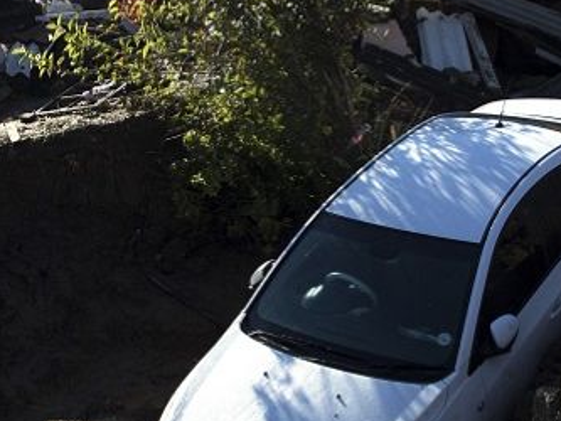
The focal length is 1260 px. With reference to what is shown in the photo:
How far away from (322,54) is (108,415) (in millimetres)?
3329

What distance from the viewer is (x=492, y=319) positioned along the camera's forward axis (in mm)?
6828

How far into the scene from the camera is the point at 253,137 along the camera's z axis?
9.82 meters

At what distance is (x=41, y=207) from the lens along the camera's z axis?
10184mm

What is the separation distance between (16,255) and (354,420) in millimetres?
4331

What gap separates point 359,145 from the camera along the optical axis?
10115mm

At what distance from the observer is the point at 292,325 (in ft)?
23.3

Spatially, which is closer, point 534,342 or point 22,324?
point 534,342

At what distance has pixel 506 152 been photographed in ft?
26.0

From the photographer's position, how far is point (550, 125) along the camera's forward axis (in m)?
8.38

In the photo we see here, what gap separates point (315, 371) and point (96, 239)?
12.8ft

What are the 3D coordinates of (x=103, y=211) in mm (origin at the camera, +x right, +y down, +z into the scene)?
(-1441, 7, 10344)

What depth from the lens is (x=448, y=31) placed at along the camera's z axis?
1346 cm

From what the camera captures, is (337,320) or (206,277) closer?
(337,320)

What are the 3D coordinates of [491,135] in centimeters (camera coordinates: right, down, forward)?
(139, -50, 828)

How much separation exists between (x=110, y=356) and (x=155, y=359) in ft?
1.15

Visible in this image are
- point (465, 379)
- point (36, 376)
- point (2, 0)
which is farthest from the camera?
point (2, 0)

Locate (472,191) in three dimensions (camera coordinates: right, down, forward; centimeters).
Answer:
(115, -12, 749)

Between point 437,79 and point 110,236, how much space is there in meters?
4.00

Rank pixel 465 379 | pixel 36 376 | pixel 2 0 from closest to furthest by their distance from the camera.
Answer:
pixel 465 379 → pixel 36 376 → pixel 2 0

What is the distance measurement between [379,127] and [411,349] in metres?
3.97

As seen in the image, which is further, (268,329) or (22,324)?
(22,324)

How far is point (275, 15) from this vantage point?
9745mm
